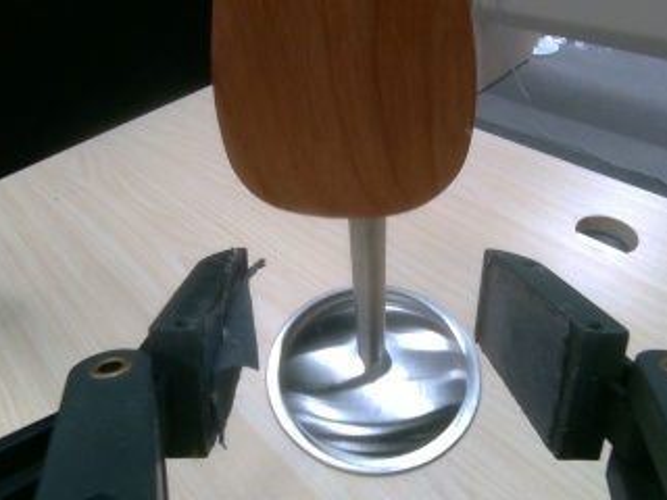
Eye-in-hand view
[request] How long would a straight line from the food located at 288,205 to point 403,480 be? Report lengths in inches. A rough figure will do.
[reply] Not in the image.
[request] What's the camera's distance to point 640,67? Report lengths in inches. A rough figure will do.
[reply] 84
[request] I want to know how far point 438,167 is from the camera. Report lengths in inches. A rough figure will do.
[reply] 6
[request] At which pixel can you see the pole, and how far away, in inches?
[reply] 365,286, 10in
